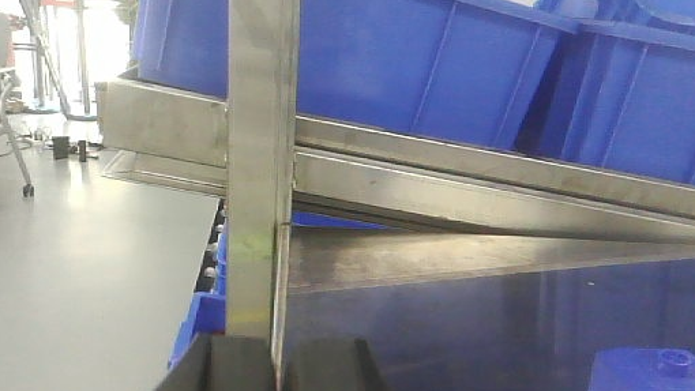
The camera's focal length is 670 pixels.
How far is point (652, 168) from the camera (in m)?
0.706
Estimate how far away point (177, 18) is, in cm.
67.4
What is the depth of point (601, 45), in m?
0.677
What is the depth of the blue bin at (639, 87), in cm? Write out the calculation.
Real size ≈ 14.1 cm
Endpoints: (624, 170), (651, 29)
Size in pixels = sqrt((651 - 624)^2 + (170 - 29)^2) = 144 px
Distance = focal length * real size / size in pixels = 670 * 14.1 / 144 = 65.6 cm
